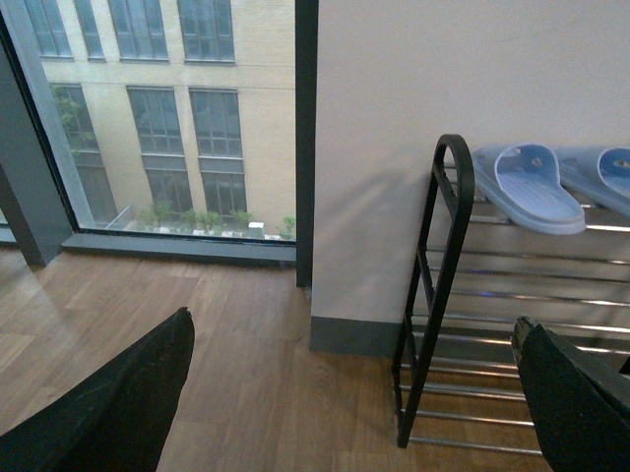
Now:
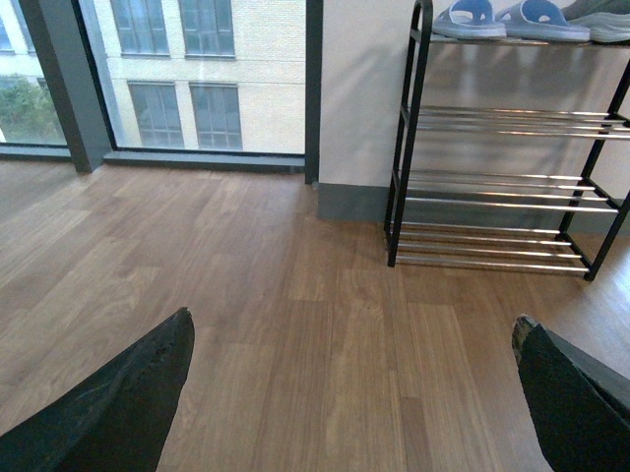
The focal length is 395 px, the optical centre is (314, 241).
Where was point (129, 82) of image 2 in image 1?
[128, 87]
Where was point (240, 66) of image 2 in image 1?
[240, 71]
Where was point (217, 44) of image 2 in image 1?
[216, 49]
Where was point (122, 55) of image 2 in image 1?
[121, 60]
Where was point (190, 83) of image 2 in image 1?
[190, 88]
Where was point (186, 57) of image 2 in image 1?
[185, 62]
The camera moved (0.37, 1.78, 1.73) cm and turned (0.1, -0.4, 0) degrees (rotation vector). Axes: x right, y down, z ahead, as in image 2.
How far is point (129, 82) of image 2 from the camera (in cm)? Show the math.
Same point in image 1: (128, 87)
Lens distortion: small
Corrected for the turn = (128, 87) rotated by (-0.1, 0.4, 0) degrees = (131, 88)
Shift in y = 88 - 82 = 6 px, too small to triangulate
Estimated depth ≈ 168.5 cm
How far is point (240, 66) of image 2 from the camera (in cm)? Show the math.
Same point in image 1: (240, 71)
Lens distortion: small
Corrected for the turn = (240, 71) rotated by (-0.1, 0.4, 0) degrees = (243, 72)
Shift in y = 72 - 66 = 6 px, too small to triangulate
Estimated depth ≈ 161.8 cm
